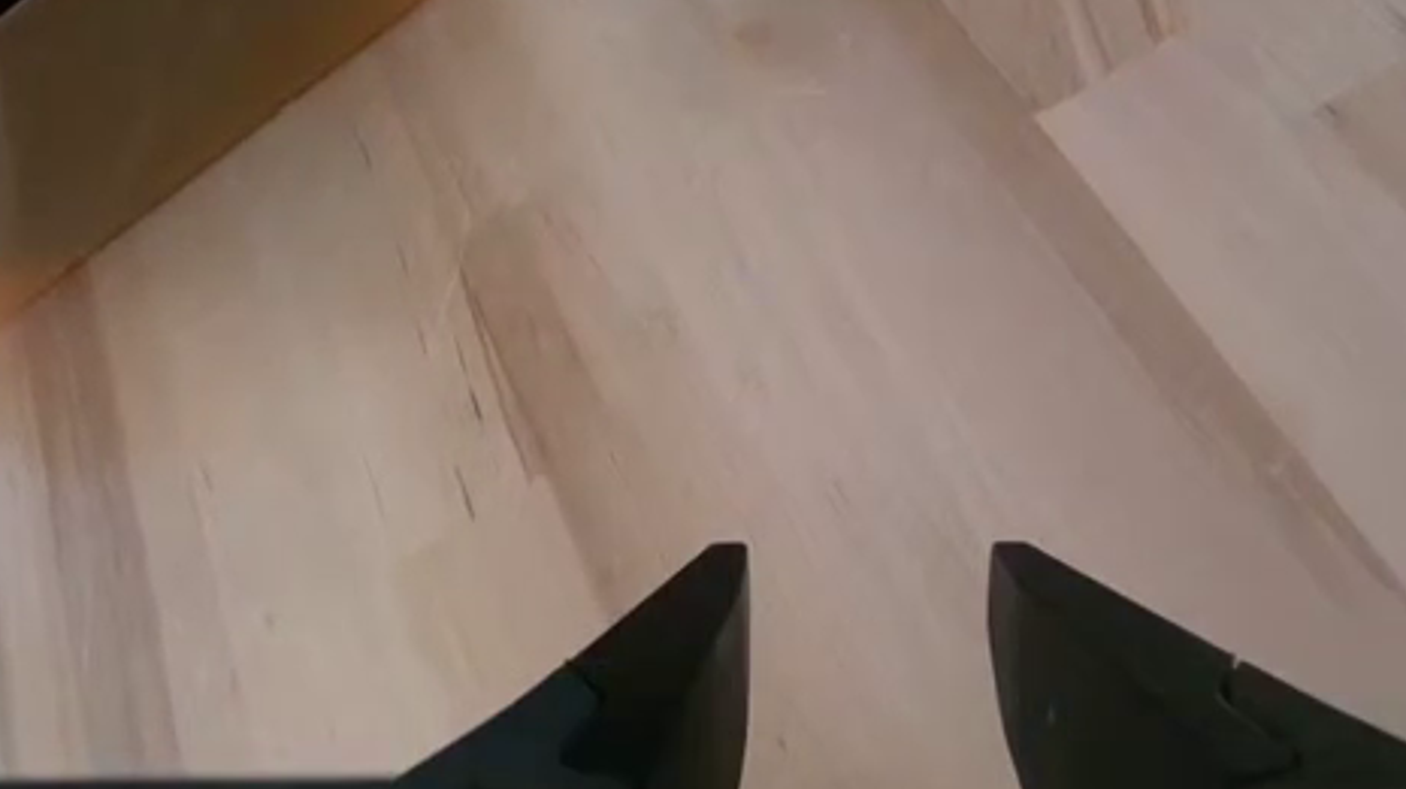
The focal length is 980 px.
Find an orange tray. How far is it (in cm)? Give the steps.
Location: (86, 146)
Endpoints: (19, 0), (171, 196)
Span in the image = sqrt((171 - 19)^2 + (196 - 0)^2) = 248 px
True span: about 6.8 cm
Distance = focal length * true span / span in the image = 980 * 6.8 / 248 = 26.9 cm
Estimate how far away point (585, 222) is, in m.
0.250
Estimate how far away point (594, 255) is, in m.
0.246
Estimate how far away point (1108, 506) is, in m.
0.190
